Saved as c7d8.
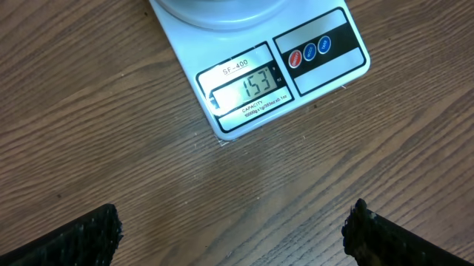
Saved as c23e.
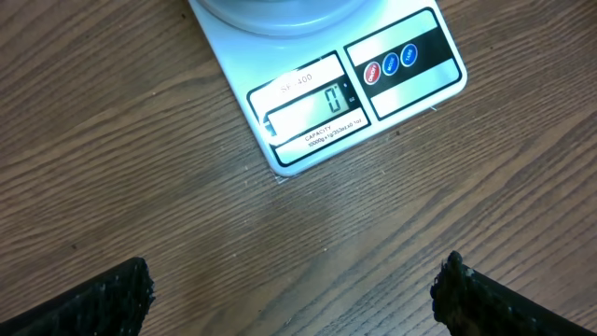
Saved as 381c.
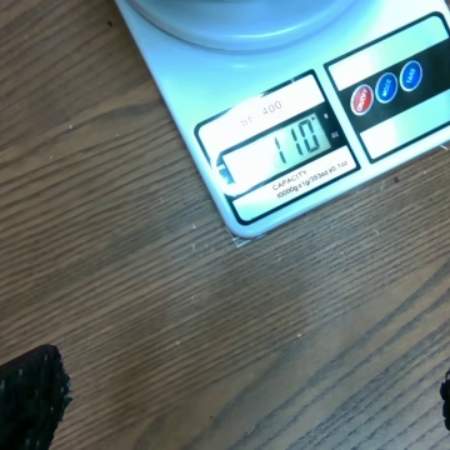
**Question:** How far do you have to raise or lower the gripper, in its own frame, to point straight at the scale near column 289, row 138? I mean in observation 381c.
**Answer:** up 2.2 centimeters

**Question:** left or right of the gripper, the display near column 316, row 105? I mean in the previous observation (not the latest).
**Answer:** right

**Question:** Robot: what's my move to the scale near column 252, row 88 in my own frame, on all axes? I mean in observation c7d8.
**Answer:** right 1.3 centimeters, up 1.7 centimeters, forward 13.0 centimeters

